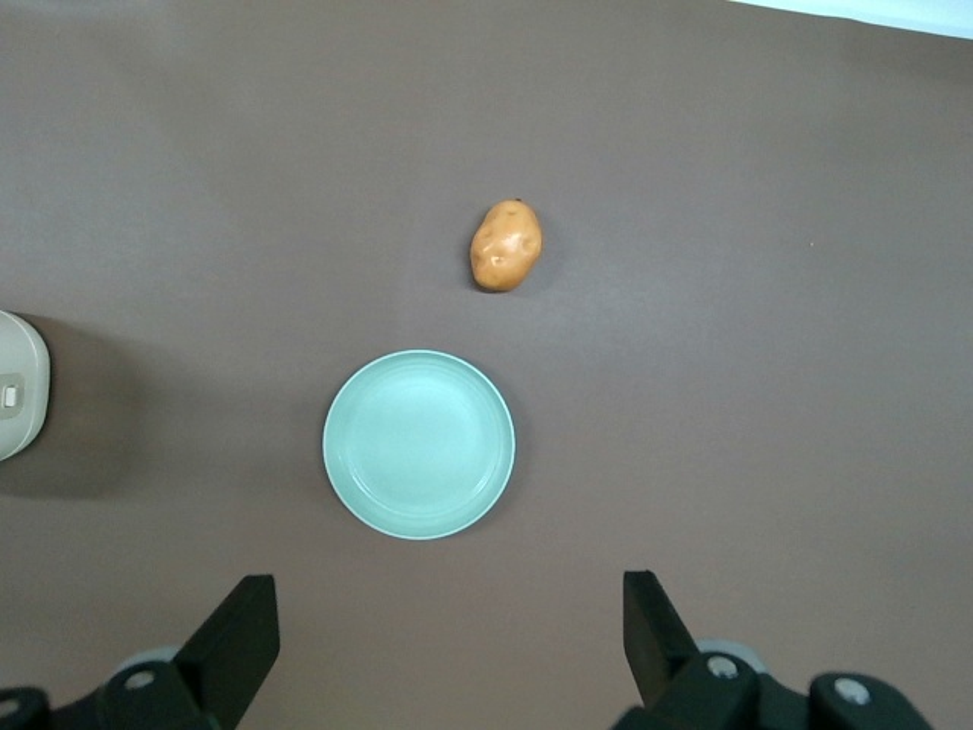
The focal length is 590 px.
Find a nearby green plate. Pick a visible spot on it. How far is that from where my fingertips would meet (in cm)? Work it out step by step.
Where the fingertips would meet: at (456, 567), depth ≈ 15.5 cm
Nearby green plate: at (420, 444), depth ≈ 61.9 cm
Forward = object depth - fingertip depth = 61.9 - 15.5 = 46.4 cm
Right of the fingertips ≈ -6.7 cm
Down from the fingertips ≈ 3.0 cm
Total distance = √(forward² + right² + down²) = √(46.4² + (-6.7)² + 3.0²) = 47.0 cm
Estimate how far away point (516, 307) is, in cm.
62.5
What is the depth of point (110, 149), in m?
0.605
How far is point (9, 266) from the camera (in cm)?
60.7
